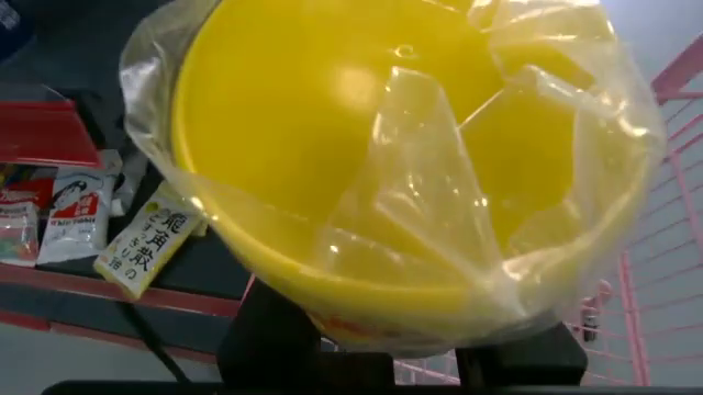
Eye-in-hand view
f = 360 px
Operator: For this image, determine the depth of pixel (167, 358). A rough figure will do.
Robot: Roughly 0.96 m.
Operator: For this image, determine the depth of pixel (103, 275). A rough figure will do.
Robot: Roughly 0.59 m.
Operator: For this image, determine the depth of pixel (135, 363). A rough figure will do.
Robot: Roughly 1.01 m.
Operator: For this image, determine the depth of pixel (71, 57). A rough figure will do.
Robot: Roughly 0.20 m.
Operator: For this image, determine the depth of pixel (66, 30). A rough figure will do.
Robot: Roughly 0.22 m.
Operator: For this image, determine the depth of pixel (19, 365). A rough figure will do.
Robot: Roughly 1.07 m.
